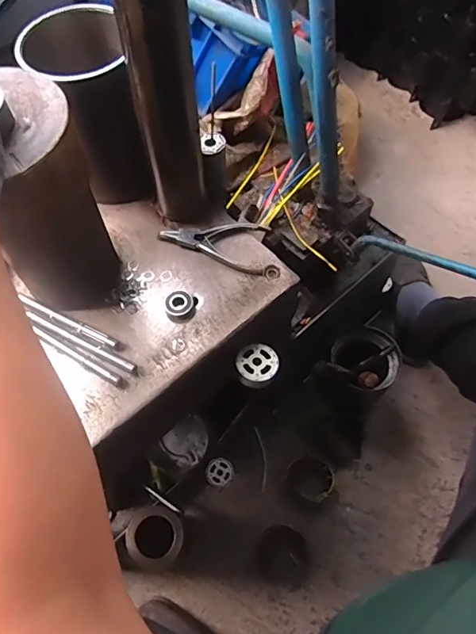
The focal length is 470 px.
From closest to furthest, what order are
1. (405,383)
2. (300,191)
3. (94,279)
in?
1. (94,279)
2. (300,191)
3. (405,383)

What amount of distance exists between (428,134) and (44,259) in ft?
3.864

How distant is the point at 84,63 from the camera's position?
562mm

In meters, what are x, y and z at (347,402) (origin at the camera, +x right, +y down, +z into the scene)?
(0.215, 0.168, 0.940)

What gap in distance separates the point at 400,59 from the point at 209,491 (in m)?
1.222

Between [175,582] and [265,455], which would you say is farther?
[265,455]

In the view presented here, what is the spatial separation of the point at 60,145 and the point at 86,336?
0.220 meters

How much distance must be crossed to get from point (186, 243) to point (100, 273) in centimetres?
11.3

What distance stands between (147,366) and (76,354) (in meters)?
0.080

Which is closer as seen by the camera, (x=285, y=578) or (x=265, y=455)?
(x=285, y=578)

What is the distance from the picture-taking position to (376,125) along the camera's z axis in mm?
1326

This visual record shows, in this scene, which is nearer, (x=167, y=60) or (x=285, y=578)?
(x=167, y=60)

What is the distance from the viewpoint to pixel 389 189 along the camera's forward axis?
1219mm

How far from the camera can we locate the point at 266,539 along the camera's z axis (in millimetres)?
803

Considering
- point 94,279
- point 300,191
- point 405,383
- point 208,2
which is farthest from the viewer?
point 405,383

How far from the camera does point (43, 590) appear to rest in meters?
0.185

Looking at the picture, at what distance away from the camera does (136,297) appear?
0.565 m

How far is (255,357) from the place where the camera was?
0.586 metres

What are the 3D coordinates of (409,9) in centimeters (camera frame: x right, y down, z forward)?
(42.9, -77.2, 121.7)

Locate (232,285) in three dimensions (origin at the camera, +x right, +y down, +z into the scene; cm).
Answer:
(-0.8, -3.8, 57.2)

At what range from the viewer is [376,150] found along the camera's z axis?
4.220 ft

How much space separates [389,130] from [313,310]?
80.3 centimetres

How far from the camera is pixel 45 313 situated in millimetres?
545
